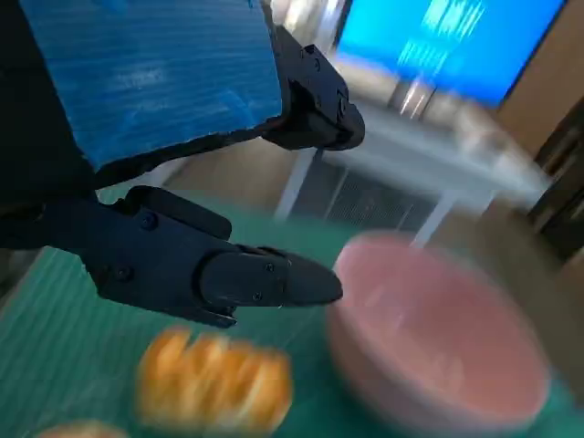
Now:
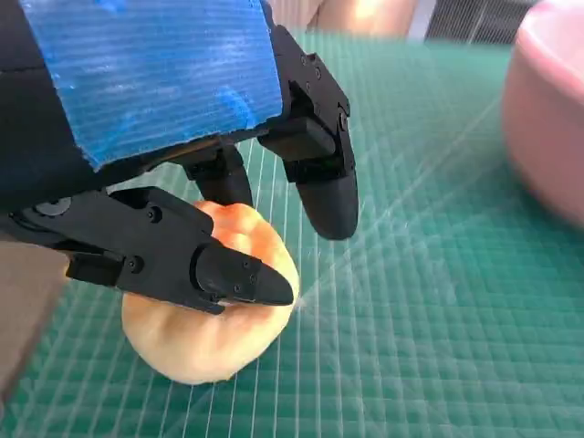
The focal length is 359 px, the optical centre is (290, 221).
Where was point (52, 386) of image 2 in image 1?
out of view
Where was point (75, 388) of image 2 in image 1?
out of view
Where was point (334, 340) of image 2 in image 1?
out of view
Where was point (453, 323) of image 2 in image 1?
out of view
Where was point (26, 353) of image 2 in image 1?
out of view
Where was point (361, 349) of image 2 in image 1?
out of view
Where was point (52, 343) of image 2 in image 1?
out of view
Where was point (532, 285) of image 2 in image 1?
out of view
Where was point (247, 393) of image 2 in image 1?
out of view
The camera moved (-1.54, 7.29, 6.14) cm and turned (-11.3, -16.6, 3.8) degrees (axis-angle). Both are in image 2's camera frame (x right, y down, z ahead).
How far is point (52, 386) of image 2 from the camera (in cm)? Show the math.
In image 1: out of view, so can't triangulate
Depth by eye ≈ 16.1 cm
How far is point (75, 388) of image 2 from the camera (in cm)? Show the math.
In image 1: out of view, so can't triangulate
Depth by eye ≈ 16.1 cm
